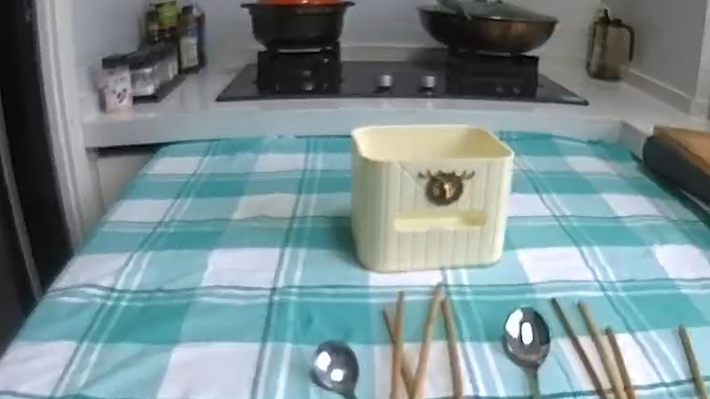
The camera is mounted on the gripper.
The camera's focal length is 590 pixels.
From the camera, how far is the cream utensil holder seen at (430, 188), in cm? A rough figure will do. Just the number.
57

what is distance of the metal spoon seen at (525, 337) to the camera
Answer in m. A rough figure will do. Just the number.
0.49

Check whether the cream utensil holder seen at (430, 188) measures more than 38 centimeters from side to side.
nope

